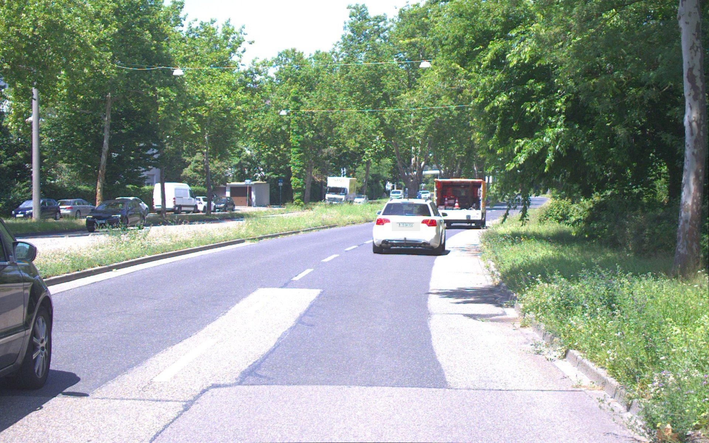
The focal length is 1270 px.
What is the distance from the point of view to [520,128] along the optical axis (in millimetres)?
31362

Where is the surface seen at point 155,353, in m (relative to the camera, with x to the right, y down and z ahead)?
(-1.77, 1.22, 11.38)

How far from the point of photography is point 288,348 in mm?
11950

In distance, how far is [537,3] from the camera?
30458mm

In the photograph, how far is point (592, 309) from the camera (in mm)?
12476

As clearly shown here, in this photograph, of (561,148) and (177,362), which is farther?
(561,148)

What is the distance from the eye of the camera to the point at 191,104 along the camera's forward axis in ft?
258

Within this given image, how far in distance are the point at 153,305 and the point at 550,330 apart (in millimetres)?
5092

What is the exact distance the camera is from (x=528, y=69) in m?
30.2

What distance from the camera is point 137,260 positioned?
79.9 feet

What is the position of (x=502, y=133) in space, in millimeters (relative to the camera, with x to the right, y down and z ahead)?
(3596, -2007, 30386)

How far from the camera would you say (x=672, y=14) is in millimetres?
25206

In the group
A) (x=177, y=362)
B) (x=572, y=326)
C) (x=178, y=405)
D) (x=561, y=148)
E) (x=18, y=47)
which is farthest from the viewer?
(x=18, y=47)

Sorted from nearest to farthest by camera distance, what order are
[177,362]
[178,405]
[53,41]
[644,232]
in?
[178,405] < [177,362] < [644,232] < [53,41]

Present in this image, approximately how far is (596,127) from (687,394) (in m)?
23.3

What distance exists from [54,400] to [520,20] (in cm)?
2332

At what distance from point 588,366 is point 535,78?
65.3 ft

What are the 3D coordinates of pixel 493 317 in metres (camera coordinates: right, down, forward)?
(1.74, 1.23, 15.64)

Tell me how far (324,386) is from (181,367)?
1.42 metres

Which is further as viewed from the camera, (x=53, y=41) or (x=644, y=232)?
(x=53, y=41)

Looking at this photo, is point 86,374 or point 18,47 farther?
point 18,47

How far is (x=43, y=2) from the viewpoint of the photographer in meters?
45.8

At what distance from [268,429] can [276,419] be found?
0.34 meters
